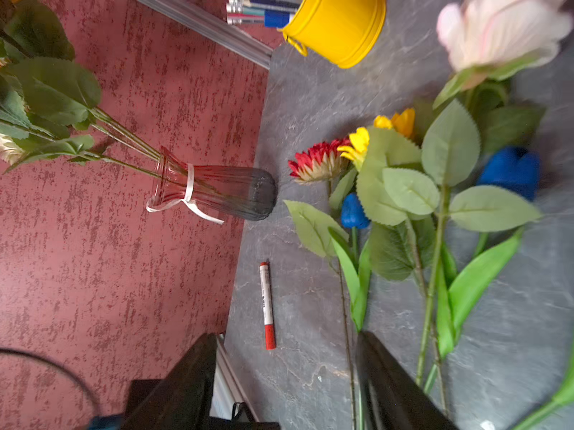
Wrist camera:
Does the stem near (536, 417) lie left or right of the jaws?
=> right
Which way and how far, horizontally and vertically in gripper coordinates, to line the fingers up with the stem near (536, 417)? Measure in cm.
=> 16.8 centimeters right / 9.8 centimeters down
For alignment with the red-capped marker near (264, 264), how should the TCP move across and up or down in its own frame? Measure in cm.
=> 3.9 centimeters left / 21.4 centimeters down
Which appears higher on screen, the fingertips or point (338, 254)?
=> point (338, 254)
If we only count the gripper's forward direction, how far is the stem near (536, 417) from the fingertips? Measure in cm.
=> 2.5 centimeters
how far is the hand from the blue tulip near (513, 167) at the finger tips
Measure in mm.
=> 191 millimeters
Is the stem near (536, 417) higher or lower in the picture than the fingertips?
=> lower
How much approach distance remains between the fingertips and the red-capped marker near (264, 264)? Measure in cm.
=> 31.8 centimeters
